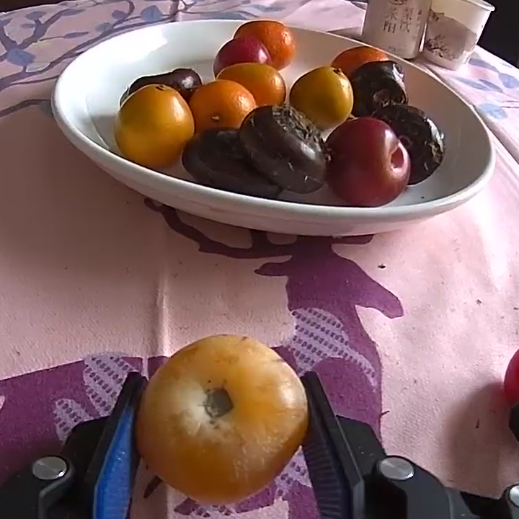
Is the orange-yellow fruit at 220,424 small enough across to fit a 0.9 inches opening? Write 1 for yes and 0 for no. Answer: 0
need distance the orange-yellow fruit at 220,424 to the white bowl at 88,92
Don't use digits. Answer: eight inches
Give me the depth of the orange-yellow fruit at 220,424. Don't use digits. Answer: four inches
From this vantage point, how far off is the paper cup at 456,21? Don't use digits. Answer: fourteen inches
